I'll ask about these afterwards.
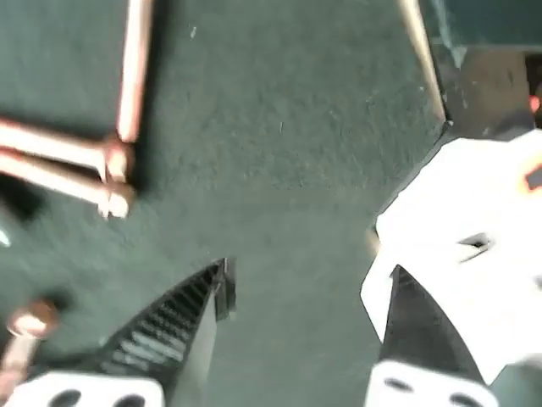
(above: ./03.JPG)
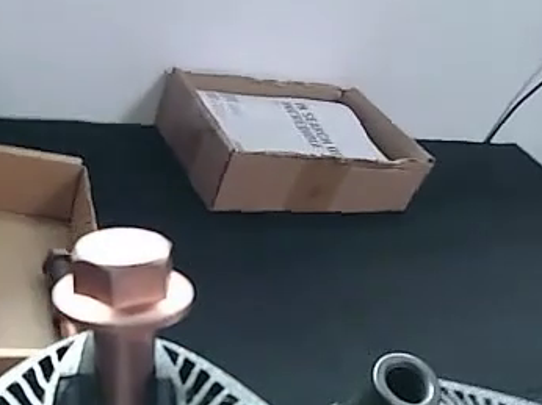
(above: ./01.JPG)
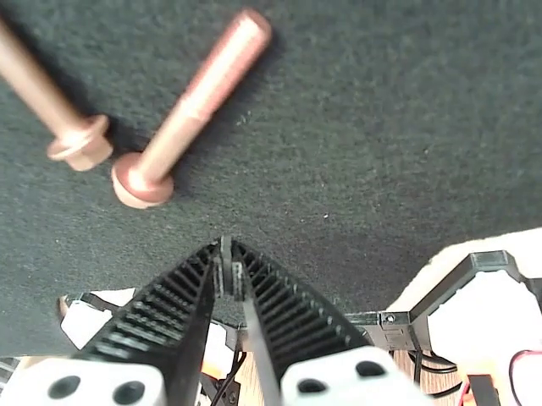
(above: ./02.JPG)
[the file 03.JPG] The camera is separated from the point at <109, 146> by 178 millimeters.
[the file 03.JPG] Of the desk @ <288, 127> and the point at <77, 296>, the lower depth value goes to the desk @ <288, 127>.
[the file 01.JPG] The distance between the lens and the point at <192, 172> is 510 millimeters.
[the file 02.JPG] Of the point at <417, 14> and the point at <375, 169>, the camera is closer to the point at <417, 14>.
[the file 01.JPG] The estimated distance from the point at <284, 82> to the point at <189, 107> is 105 millimeters.
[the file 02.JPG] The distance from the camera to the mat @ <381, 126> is 109 millimeters.
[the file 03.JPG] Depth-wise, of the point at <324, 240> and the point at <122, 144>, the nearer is the point at <122, 144>.
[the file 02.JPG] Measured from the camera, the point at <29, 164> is 156 millimeters away.
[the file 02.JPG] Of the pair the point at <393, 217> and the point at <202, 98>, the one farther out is the point at <393, 217>.
